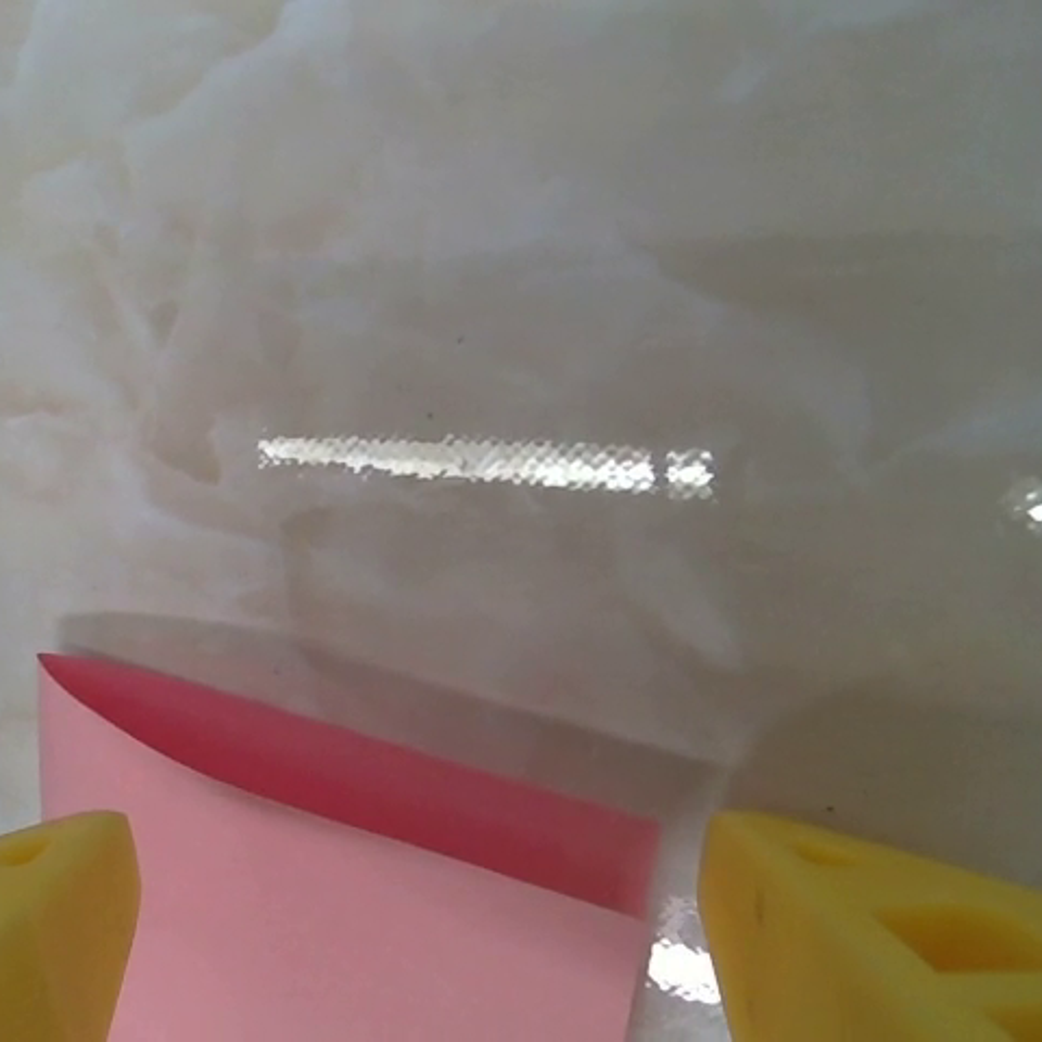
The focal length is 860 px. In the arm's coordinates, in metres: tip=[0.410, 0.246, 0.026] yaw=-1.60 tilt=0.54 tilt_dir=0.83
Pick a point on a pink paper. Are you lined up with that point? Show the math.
Pink paper: pixel (354, 888)
Spot straight below the gripper: (465, 804)
Gap right in the image ≈ -0.016 m
Gap up in the image ≈ -0.015 m
Image right, in the arm's axes = (cos(yaw), sin(yaw)) = (cos(-1.60), sin(-1.60)) = (-0.029, -1.000)
Image up, in the arm's axes = (-sin(yaw), cos(yaw)) = (1.000, -0.029)
Move = gap right × image right + gap up × image up = -0.016 × (-0.029, -1.000) + (-0.015) × (1.000, -0.029) = (-0.015, 0.016) m
Goal = tip + move = (0.410, 0.246) + (-0.015, 0.016) = (0.395, 0.262) m
Length of the move = √((-0.015)² + 0.016²) = 0.022 m
Lined up (within 0.02 m)? 0.022 ≥ 0.02, so no
